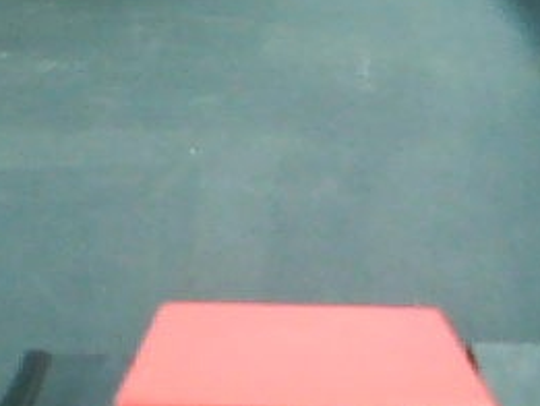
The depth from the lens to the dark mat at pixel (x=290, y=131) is 80.2cm.
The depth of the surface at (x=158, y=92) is 87.6cm.
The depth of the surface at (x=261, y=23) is 101.9cm.
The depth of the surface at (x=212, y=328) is 10.4cm.
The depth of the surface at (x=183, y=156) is 76.5cm.
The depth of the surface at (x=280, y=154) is 76.7cm.
